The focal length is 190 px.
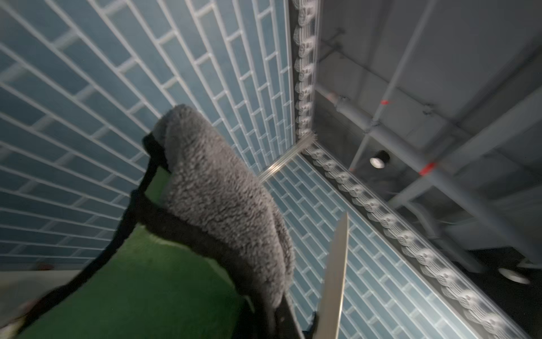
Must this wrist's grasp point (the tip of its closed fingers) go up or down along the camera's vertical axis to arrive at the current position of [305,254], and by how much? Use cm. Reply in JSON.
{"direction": "down", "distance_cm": 23.3}

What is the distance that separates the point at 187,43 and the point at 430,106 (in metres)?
2.571

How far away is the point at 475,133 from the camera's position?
1.820m

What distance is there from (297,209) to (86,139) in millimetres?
717

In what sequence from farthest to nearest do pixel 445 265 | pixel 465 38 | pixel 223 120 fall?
pixel 465 38, pixel 445 265, pixel 223 120

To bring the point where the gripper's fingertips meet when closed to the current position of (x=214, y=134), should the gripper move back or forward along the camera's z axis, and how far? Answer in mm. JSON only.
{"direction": "back", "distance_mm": 22}

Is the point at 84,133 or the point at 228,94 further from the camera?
the point at 228,94

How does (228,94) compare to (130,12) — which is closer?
(130,12)

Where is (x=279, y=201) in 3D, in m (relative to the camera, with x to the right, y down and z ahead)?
(0.064, 0.091, 0.872)

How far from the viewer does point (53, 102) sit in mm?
290

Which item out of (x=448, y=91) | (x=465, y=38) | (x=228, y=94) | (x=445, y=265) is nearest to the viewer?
(x=228, y=94)

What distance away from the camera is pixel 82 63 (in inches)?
10.99

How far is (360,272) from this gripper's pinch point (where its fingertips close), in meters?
0.800

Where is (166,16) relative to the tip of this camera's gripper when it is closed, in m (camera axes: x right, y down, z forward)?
(-0.158, -0.297, 0.209)

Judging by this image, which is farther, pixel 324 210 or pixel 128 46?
pixel 324 210

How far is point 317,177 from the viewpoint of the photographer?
0.899 meters

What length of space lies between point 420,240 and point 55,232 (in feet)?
3.726

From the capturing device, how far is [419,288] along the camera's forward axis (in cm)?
70.0

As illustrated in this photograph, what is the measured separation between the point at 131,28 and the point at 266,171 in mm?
675

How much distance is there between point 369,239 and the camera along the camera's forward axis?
0.787 metres

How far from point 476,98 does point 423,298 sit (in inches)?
76.84

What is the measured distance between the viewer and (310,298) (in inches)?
28.12

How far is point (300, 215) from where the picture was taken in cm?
84.1

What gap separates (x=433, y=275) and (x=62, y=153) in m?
1.126

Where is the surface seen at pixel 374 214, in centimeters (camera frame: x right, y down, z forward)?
(45.9, 13.5, 79.7)

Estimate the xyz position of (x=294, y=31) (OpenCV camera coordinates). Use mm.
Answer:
(76, -363, 493)

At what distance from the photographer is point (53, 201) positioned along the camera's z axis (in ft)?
1.299
